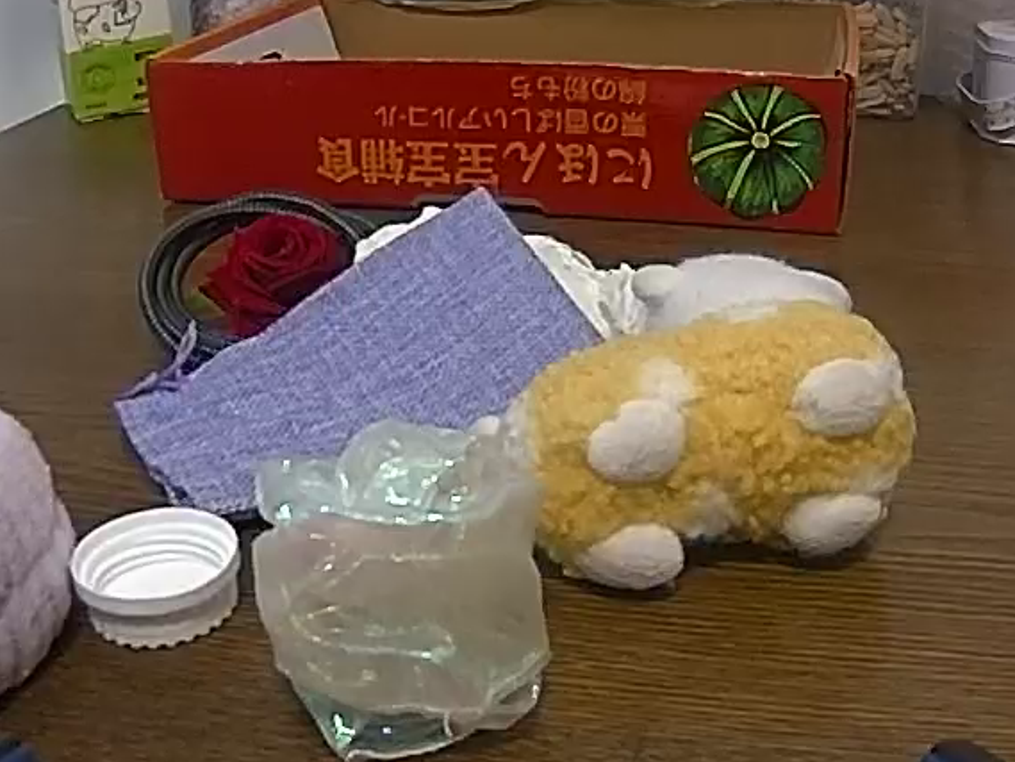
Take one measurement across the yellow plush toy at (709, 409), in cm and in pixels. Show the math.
Physical size ≈ 5.3 cm
Edges: (693, 323), (734, 538)
Apparent size = √((734 − 693)² + (538 − 323)²) = 219 px
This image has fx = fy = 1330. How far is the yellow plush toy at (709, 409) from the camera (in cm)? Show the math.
Depth = focal length × physical size / apparent size = 1330 × 5.3 / 219 = 32.2 cm
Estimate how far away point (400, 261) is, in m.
0.423
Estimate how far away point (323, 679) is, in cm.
25.6
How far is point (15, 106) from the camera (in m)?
1.024
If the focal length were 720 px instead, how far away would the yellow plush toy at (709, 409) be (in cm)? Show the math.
Depth = focal length × physical size / apparent size = 720 × 5.3 / 219 = 17.4 cm
